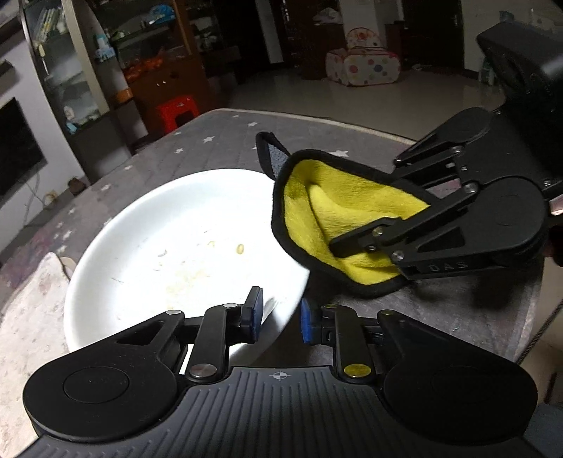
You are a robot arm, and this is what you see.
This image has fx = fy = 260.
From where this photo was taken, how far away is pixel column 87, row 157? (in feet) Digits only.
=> 5.4
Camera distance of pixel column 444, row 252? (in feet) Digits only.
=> 0.3
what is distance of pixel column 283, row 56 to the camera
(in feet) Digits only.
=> 13.4
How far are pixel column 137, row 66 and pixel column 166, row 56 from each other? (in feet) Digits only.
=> 1.0
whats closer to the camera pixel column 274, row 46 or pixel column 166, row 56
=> pixel column 166, row 56
